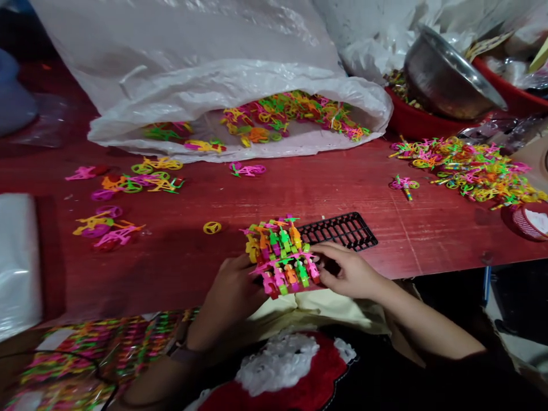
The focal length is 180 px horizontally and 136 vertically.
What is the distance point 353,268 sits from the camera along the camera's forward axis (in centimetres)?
24.5

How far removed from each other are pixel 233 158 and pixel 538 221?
0.838 meters

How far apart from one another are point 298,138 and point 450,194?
1.589 ft

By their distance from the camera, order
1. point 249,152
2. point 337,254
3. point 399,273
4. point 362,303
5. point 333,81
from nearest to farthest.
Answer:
1. point 337,254
2. point 399,273
3. point 333,81
4. point 362,303
5. point 249,152

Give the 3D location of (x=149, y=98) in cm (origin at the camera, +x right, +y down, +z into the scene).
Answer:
(-18.4, -22.4, 36.4)

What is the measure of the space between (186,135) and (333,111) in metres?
0.396

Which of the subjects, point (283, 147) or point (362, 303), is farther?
point (283, 147)

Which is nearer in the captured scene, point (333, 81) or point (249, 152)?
point (333, 81)

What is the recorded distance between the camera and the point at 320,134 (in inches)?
20.74

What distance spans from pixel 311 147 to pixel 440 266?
49.9 centimetres

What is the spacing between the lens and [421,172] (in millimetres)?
417

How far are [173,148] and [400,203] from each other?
54.2cm

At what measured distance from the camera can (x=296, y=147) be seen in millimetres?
499

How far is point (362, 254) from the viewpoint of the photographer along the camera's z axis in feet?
1.076

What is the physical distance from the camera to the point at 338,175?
43.6cm

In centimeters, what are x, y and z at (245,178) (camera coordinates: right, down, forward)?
(-5.7, -8.3, 45.7)

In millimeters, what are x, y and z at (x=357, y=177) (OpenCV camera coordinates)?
(216, -99, 428)

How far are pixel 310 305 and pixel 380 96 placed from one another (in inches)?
27.15

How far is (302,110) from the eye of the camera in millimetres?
542

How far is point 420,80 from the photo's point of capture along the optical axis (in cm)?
31.4

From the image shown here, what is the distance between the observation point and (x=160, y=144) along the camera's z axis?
0.473 m

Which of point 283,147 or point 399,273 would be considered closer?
point 399,273

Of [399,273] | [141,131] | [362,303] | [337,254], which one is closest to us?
[337,254]
